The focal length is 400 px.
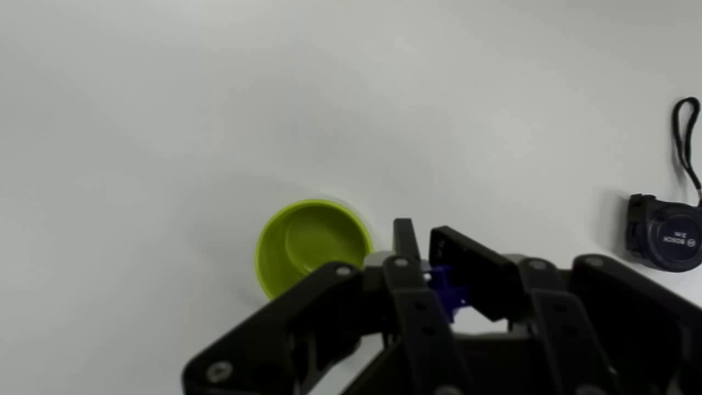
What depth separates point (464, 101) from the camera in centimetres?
36.9

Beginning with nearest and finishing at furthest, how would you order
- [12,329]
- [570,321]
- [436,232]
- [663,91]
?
[570,321]
[436,232]
[663,91]
[12,329]

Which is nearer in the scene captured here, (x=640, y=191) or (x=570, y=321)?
(x=570, y=321)

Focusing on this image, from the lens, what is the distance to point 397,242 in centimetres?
15.0

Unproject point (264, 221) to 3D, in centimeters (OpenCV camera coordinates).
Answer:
(-8.4, 2.1, 37.9)

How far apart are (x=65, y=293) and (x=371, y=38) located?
0.378 m

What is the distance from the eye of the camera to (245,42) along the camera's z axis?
0.370 m

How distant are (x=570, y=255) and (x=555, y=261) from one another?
0.55 inches

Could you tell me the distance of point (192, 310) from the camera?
38.5cm

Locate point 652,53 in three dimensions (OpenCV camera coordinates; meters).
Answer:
(0.269, -0.132, 0.363)

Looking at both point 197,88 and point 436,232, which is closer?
point 436,232

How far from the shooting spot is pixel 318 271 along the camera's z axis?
12.0 centimetres

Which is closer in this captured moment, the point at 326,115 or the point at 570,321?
the point at 570,321

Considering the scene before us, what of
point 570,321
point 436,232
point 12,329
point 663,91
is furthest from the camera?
point 12,329

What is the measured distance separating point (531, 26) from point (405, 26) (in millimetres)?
113

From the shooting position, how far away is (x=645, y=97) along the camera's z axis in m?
0.365

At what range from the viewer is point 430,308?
9.8 centimetres

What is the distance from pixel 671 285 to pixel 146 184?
0.496 m

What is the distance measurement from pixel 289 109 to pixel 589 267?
0.993 ft

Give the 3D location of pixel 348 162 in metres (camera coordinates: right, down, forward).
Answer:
(-0.004, -0.034, 0.375)

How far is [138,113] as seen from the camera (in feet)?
1.233

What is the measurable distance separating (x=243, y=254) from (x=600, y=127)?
0.351 m

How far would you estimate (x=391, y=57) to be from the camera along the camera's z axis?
1.208 ft
